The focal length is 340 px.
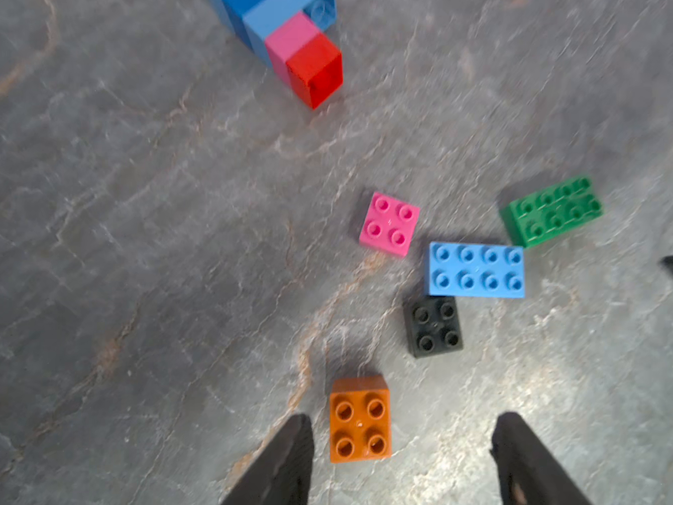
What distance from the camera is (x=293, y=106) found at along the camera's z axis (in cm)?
25.0

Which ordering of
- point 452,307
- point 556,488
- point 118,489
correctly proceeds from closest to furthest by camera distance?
point 556,488 < point 452,307 < point 118,489

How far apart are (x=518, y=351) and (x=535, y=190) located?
112 mm

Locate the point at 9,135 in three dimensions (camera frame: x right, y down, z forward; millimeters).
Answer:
(-202, -70, 254)

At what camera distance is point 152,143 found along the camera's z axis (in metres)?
0.250

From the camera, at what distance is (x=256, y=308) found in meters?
0.231

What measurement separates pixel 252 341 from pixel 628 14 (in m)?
0.395

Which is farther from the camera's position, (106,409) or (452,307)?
(106,409)

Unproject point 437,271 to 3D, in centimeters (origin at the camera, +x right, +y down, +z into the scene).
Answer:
(6.6, 1.1, 20.9)

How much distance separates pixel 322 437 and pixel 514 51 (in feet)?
0.992

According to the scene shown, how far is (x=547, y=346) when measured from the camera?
21.7 centimetres

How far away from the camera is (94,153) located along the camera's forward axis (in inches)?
9.86

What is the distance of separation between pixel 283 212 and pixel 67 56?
17.5cm

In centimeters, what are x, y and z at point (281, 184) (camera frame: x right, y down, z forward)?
(-3.6, -4.4, 24.2)

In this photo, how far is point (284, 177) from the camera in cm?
24.3

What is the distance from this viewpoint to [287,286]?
9.14 inches

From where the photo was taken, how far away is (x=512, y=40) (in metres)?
0.251

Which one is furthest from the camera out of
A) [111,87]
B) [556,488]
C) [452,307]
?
[111,87]

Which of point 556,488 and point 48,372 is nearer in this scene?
point 556,488

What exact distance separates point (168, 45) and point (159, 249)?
0.448 ft

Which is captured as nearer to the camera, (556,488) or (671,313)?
(556,488)

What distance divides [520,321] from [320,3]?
249 millimetres

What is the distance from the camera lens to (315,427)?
219 millimetres
